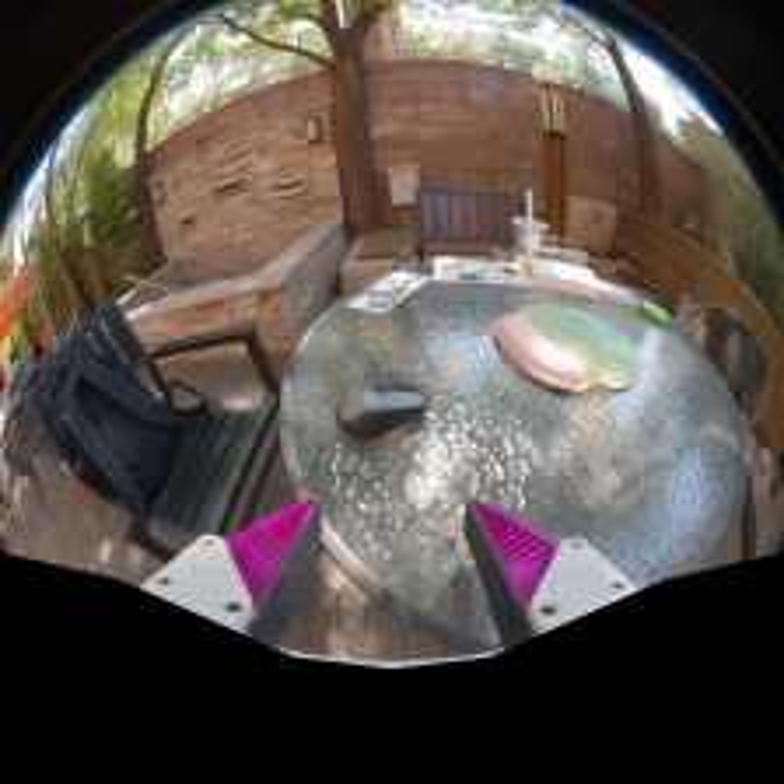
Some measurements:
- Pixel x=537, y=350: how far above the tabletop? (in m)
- 0.024m
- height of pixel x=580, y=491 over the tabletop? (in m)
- 0.000m
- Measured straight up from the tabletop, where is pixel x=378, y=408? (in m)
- 0.029m
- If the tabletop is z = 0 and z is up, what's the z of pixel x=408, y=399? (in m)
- 0.023m
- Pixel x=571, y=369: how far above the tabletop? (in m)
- 0.018m
